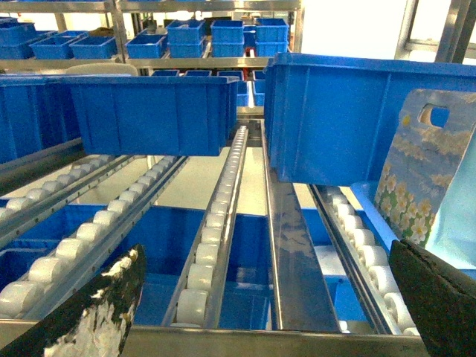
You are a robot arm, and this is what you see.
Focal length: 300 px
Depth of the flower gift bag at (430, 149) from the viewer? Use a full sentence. Measured from the camera, the flower gift bag at (430, 149) is 282 mm away.
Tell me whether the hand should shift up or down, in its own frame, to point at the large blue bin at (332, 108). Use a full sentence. For pointing at the large blue bin at (332, 108), the required vertical shift in the gripper's frame is down.
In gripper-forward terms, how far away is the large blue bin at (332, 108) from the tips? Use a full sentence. Projected onto the approach axis, the distance from the fingertips to the large blue bin at (332, 108) comes to 314 mm.
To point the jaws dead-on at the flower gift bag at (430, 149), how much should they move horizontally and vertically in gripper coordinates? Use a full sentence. Aligning the claw with the flower gift bag at (430, 149) in the gripper's own frame takes 165 mm to the right and 44 mm down.
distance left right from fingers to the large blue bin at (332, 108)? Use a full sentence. For the fingers to line up with the large blue bin at (332, 108), the hand should shift 106 mm to the right.
